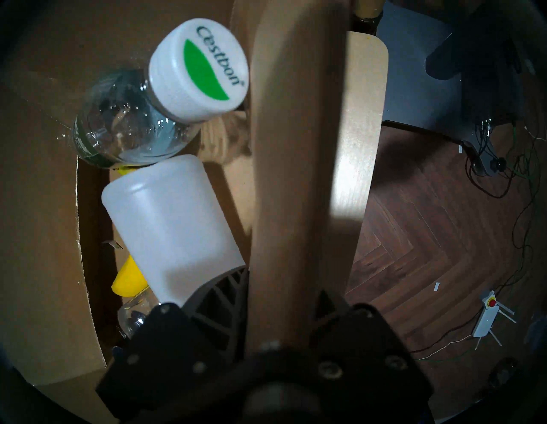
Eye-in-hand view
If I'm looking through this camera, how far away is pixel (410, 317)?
979mm

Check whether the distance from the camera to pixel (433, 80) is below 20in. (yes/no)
no

